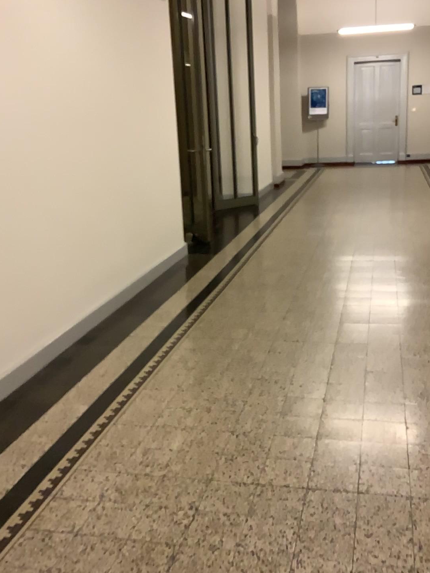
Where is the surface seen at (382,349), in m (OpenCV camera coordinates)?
(1.03, 0.39, 3.93)

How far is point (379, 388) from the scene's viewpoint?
342 centimetres

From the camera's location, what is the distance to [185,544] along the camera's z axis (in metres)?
2.33

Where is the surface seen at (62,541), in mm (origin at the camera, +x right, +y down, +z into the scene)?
(-549, 915, 2397)

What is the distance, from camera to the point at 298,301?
4.92 meters

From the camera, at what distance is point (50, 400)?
351 cm

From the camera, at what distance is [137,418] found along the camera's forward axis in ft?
10.7

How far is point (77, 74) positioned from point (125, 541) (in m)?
3.14

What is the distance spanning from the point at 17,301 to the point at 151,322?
113cm

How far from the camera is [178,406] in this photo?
3371 mm

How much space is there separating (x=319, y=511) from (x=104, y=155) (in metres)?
3.23

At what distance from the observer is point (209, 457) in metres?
2.87

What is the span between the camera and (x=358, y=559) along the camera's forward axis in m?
2.19

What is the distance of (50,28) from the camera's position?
157 inches

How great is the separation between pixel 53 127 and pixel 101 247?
3.37ft

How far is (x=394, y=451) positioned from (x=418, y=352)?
1166 mm

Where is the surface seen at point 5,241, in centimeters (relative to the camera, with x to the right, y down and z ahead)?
(-115, -25, 359)

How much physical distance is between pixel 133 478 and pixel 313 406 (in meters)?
1.01
